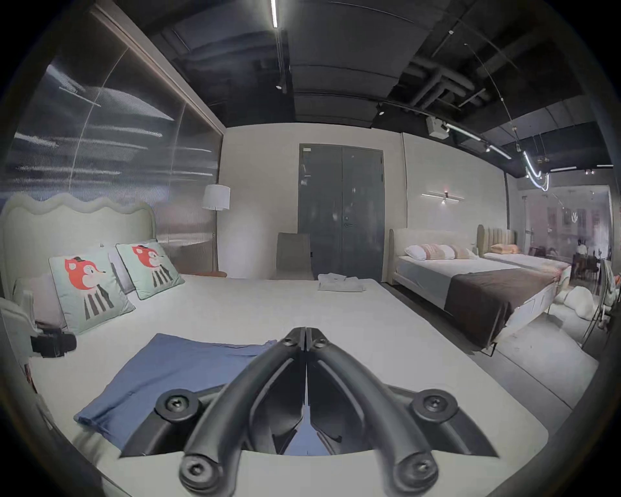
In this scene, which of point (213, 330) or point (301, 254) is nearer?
point (213, 330)

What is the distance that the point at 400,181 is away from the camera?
9.423ft

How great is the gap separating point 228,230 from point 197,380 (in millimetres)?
2742

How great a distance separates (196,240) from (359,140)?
3.066 m

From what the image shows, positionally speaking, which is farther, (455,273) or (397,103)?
(397,103)

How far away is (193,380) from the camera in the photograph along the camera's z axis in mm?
335

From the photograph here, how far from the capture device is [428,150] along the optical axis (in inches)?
110.12

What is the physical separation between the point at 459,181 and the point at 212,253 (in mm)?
4906

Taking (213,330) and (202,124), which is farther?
(202,124)

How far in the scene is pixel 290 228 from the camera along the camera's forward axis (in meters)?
2.886

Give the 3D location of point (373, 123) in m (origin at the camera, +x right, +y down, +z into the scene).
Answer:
(1.149, -2.327, 2.743)

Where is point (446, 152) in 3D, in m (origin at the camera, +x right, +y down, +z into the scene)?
(2.847, -2.041, 2.806)

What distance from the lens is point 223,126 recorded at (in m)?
2.527

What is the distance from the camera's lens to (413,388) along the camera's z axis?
333 millimetres

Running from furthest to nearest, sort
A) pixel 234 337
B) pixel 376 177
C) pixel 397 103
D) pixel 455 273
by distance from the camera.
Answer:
pixel 376 177, pixel 397 103, pixel 455 273, pixel 234 337

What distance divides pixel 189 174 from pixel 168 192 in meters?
0.509

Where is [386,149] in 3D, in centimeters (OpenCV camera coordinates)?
(135.8, -180.5, 280.7)

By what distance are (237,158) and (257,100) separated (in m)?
1.248

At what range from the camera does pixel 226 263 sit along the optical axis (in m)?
2.830

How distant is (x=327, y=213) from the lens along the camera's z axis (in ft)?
9.486

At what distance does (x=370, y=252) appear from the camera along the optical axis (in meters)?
2.995

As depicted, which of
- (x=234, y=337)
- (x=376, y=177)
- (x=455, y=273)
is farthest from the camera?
(x=376, y=177)

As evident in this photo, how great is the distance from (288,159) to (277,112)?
99.2 centimetres
